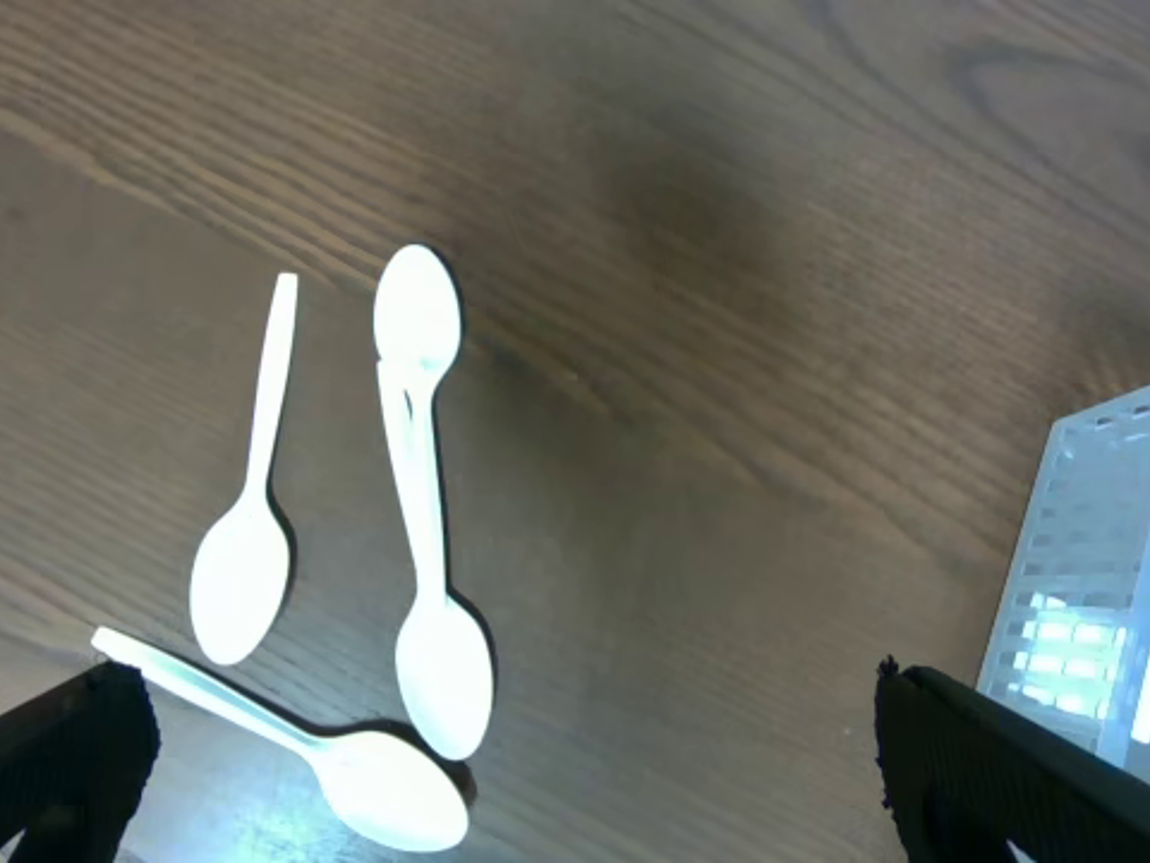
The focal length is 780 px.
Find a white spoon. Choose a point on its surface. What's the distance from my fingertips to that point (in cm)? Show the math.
Where the fingertips would meet: at (498, 709), depth ≈ 9.5 cm
White spoon: at (444, 670), depth ≈ 32.0 cm
Forward = object depth - fingertip depth = 32.0 - 9.5 = 22.5 cm
Right of the fingertips ≈ -2.5 cm
Down from the fingertips ≈ 6.4 cm
Total distance = √(forward² + right² + down²) = √(22.5² + (-2.5)² + 6.4²) = 23.5 cm
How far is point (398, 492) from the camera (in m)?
0.337
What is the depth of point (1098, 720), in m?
0.267
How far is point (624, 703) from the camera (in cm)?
32.7
